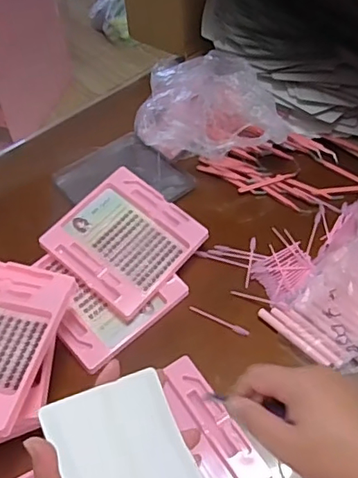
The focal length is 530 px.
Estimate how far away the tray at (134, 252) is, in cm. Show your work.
Opposite edges: (162, 194), (82, 281)
Physical size ≈ 18.5 cm
Size in pixels = √((162 - 82)² + (281 - 194)²) = 118 px
Depth = focal length · physical size / size in pixels = 530 · 18.5 / 118 = 83.1 cm
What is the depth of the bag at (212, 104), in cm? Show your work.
Opposite edges: (133, 124), (289, 124)
Physical size ≈ 28.4 cm
Size in pixels = 289 - 133 = 156 px
Depth = focal length · physical size / size in pixels = 530 · 28.4 / 156 = 96.5 cm
